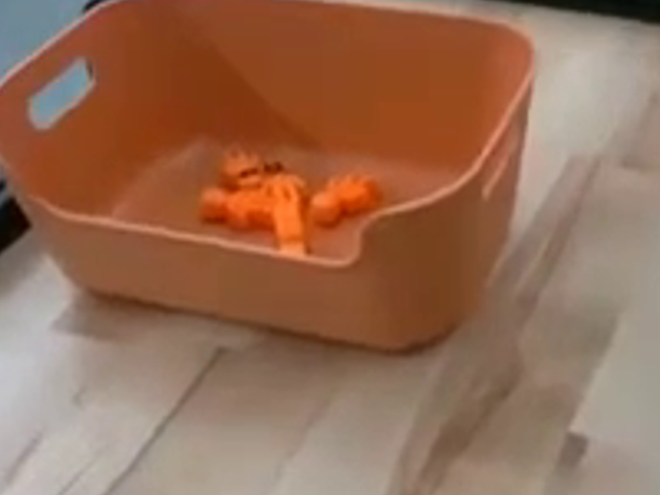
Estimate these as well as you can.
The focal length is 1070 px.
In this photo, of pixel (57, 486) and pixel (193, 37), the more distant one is pixel (193, 37).
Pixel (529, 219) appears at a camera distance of 0.479 m.
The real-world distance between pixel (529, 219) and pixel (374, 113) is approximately 0.086 m.
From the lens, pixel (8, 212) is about 0.506 m away.
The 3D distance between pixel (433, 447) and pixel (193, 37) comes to 0.240 m.
